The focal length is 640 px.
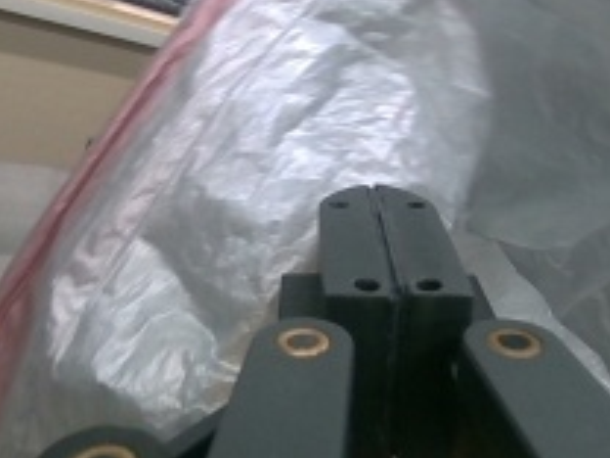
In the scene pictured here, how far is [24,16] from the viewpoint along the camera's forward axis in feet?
4.433

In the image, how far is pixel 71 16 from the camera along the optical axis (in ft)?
4.557

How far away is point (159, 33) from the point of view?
1525 millimetres

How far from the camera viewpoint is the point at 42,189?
2.177 meters

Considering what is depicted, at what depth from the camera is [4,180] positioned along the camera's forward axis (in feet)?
6.997

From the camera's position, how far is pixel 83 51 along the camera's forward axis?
1.458 meters
